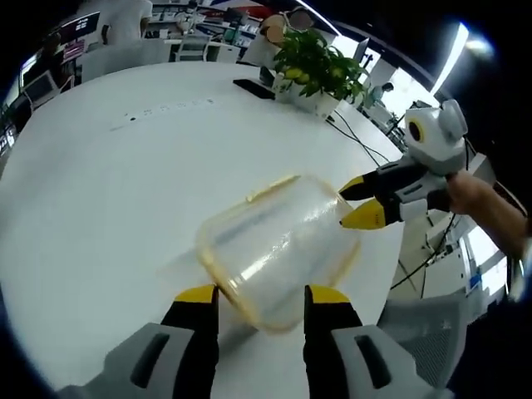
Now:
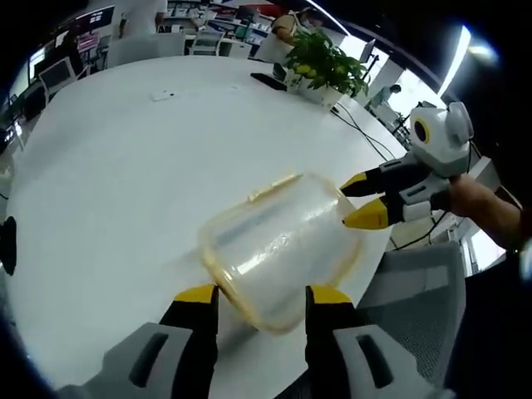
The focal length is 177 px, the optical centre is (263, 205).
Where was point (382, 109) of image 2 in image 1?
[375, 110]
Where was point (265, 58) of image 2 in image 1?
[253, 61]
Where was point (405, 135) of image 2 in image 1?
[399, 136]
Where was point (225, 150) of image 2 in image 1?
[191, 204]
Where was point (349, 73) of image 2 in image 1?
[347, 77]
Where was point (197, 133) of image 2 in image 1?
[156, 178]
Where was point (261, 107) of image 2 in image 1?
[243, 125]
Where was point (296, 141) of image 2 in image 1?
[286, 172]
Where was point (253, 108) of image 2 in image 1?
[233, 128]
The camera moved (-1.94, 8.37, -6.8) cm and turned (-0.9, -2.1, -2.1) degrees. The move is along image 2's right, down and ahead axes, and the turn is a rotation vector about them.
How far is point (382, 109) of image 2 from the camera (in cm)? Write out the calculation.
In image 1: (375, 110)
Lens distortion: too large to triangulate
Depth by eye ≈ 219.2 cm
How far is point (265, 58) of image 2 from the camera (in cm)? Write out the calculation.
In image 1: (253, 61)
Lens distortion: too large to triangulate
Depth by eye ≈ 112.3 cm
